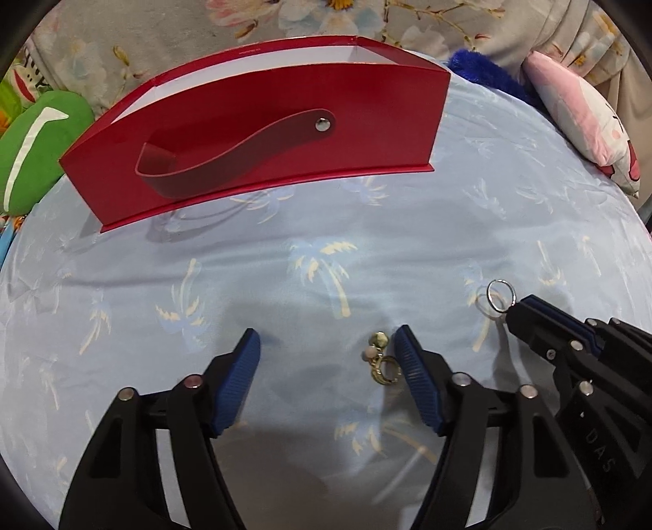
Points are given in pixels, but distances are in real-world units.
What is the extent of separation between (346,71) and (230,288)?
15.2 centimetres

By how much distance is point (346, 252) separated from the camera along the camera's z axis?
0.494ft

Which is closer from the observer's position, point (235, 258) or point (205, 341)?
point (205, 341)

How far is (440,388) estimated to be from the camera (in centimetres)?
7.1

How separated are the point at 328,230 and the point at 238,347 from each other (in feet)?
0.307

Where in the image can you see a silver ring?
(501, 297)

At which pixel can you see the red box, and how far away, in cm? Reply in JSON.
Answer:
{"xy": [261, 135], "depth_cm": 13.4}

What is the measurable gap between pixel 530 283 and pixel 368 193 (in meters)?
0.139

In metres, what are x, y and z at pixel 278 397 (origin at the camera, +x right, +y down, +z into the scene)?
(-0.023, 0.063, 0.106)

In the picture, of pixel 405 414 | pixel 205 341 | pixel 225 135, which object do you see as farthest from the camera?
pixel 225 135

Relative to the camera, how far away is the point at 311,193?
0.181 metres

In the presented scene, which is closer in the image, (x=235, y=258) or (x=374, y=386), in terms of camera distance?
(x=374, y=386)

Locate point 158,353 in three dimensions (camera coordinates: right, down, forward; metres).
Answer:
(-0.098, 0.052, 0.116)

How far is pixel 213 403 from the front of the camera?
6.6 cm

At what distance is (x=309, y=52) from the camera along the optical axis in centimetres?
26.7

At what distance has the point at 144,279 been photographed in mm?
143

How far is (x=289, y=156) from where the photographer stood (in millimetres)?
171

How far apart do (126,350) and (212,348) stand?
2.60 inches

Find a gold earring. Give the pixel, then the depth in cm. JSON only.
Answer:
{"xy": [382, 359], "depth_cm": 11.5}

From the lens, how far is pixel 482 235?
0.514ft

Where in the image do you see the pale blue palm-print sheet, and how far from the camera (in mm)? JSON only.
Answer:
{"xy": [326, 253], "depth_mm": 151}
